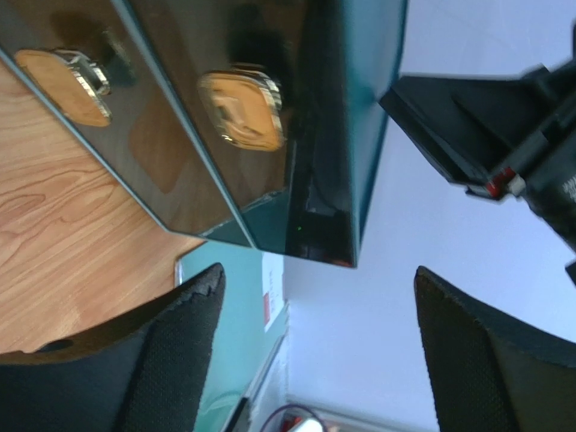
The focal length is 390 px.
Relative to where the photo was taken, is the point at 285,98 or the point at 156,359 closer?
the point at 156,359

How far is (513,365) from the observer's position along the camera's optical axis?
0.068 metres

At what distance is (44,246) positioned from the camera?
0.226 metres

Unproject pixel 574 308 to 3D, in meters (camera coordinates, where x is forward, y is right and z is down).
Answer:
(0.586, 0.462, 0.150)

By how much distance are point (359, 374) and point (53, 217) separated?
0.699m

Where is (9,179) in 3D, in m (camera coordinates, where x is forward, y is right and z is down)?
(0.200, -0.135, -0.018)

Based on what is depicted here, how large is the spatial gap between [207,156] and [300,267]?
526mm

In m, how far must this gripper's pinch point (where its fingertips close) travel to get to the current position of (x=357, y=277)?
0.556

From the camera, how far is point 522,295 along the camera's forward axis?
1.983 feet

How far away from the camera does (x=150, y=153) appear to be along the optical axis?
0.218 m

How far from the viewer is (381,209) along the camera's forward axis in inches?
24.26

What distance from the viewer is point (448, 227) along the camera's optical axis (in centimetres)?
59.5

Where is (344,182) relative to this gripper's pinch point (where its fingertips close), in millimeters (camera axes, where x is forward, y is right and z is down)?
(45, 17, -37)

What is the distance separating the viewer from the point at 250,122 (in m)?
0.169

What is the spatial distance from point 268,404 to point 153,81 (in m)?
0.699

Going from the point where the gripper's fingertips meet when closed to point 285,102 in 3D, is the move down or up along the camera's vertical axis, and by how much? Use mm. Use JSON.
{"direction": "up", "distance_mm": 65}

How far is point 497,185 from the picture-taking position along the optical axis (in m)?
0.220

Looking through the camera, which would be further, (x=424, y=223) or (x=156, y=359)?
(x=424, y=223)

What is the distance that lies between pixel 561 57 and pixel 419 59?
0.179 metres

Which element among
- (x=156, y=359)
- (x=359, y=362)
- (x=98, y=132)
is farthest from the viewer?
(x=359, y=362)

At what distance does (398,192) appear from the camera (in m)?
0.596

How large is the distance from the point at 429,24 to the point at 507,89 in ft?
1.162

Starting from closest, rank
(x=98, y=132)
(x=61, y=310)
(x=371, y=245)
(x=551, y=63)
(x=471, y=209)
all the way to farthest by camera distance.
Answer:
(x=98, y=132) < (x=61, y=310) < (x=551, y=63) < (x=471, y=209) < (x=371, y=245)

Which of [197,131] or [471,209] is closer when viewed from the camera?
[197,131]

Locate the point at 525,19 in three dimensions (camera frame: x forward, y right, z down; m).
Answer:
(0.471, 0.302, -0.251)

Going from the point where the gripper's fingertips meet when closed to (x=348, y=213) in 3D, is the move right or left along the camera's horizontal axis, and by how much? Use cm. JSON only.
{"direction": "right", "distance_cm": 2.3}

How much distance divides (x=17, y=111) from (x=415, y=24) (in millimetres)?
484
